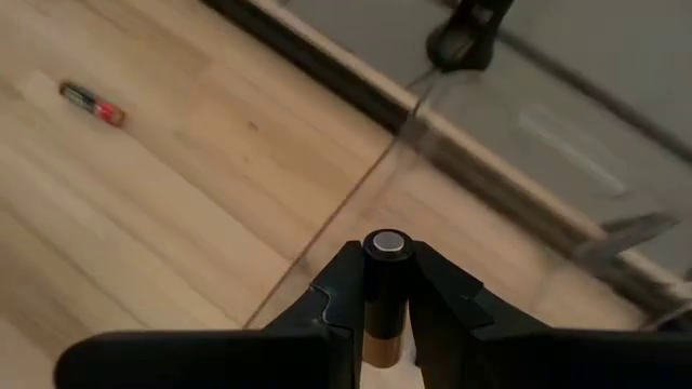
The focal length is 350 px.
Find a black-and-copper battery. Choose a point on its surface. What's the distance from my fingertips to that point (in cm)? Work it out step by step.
Where the fingertips would meet: at (382, 256), depth ≈ 10.9 cm
Black-and-copper battery: at (104, 109), depth ≈ 26.8 cm
Ahead = object depth − fingertip depth = 26.8 − 10.9 = 15.9 cm
Right of the fingertips ≈ -19.8 cm
Down from the fingertips ≈ -8.5 cm
Total distance = √(ahead² + right² + down²) = √(15.9² + (-19.8)² + (-8.5)²) = 26.8 cm
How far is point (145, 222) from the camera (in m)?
0.26
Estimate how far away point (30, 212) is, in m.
0.26
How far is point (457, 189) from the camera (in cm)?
28.4
